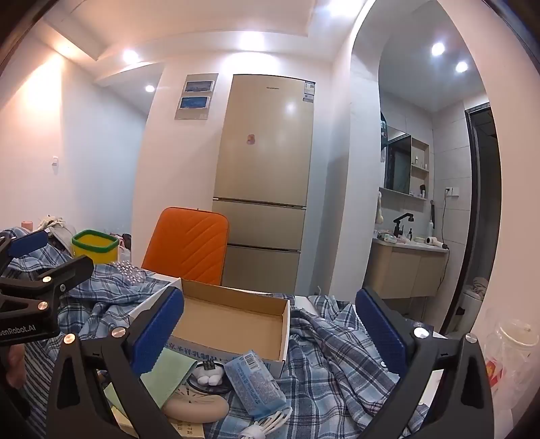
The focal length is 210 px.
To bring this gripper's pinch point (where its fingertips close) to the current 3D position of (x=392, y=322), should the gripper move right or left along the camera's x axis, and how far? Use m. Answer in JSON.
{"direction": "right", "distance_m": 0.051}

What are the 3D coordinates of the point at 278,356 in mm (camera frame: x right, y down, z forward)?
(13, 197, 275)

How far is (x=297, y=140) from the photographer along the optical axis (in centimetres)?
108.7

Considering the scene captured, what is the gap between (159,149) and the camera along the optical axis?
5.065 ft

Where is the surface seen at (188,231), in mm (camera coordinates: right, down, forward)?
(-302, 13, 732)

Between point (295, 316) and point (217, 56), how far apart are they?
2.196 metres

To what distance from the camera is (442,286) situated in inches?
52.11

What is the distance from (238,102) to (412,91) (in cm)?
177.4

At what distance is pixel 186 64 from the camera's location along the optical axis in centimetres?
145.0

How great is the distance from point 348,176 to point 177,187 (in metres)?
1.318

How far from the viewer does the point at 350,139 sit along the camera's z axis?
1161mm

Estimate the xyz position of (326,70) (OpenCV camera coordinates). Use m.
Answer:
(0.542, -1.495, 1.502)

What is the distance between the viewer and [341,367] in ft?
0.774

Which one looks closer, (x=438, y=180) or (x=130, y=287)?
(x=130, y=287)

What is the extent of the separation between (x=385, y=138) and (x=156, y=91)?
206.7 centimetres

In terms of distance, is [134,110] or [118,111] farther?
[134,110]

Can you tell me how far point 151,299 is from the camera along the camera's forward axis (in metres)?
0.305

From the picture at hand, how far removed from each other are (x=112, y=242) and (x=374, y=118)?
5.103ft

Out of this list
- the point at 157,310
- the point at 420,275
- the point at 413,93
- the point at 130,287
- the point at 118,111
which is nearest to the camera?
the point at 157,310

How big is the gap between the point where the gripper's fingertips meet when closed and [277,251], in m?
1.022

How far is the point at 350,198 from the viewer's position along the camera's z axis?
3.938 ft

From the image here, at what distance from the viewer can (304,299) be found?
50.9 centimetres

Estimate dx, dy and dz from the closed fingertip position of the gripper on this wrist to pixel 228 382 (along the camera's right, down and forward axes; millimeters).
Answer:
(-50, 148, 65)

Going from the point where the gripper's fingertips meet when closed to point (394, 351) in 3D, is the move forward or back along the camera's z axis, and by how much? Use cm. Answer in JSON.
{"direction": "back", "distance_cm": 6.8}

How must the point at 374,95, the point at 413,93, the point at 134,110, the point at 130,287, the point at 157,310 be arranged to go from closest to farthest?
the point at 157,310 → the point at 130,287 → the point at 374,95 → the point at 413,93 → the point at 134,110

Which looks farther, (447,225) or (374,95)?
(447,225)

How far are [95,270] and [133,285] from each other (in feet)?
0.354
